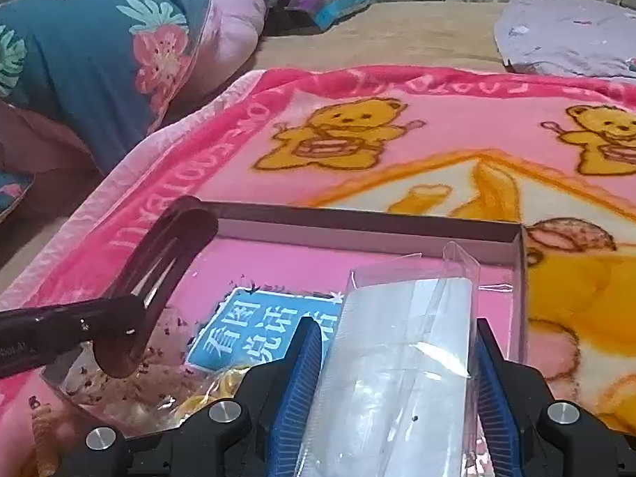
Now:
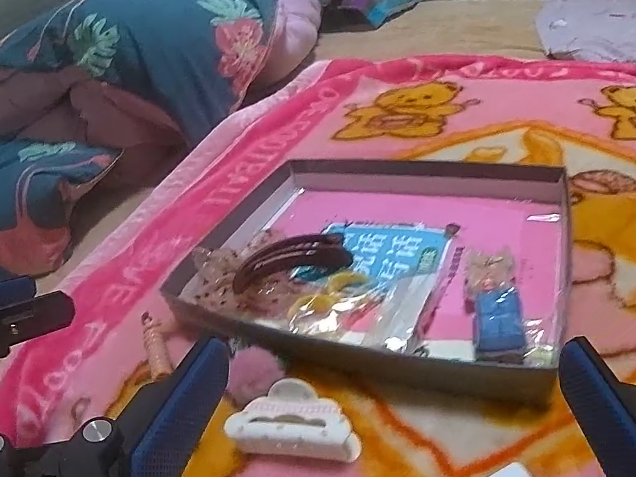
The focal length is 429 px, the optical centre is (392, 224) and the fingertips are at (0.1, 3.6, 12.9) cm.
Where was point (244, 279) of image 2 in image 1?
[132, 361]
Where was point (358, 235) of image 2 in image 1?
[264, 307]
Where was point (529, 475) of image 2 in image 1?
out of view
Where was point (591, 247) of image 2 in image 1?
[549, 330]
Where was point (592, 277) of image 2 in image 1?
[550, 374]
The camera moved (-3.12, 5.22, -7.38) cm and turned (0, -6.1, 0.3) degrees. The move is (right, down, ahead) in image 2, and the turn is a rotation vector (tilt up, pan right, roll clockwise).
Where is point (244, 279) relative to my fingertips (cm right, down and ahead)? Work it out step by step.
Same point in image 1: (132, 361)
Lens distortion: too large to triangulate
Estimated depth ≈ 30.7 cm
Right of the camera ≈ -11.1 cm
Down from the camera ≈ 4.1 cm
Offset = (right, down, depth) − fingertips = (-11.1, 4.1, 30.7) − (0.1, 3.6, 12.9) = (-11.2, 0.5, 17.8) cm
Between the fingers? no
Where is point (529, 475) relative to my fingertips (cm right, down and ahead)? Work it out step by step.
Same point in image 1: out of view, so can't triangulate
Estimated depth ≈ 18.4 cm
Right of the camera ≈ 7.0 cm
Down from the camera ≈ 12.9 cm
Offset = (right, down, depth) − fingertips = (7.0, 12.9, 18.4) − (0.1, 3.6, 12.9) = (6.9, 9.3, 5.5) cm
Between the fingers? no
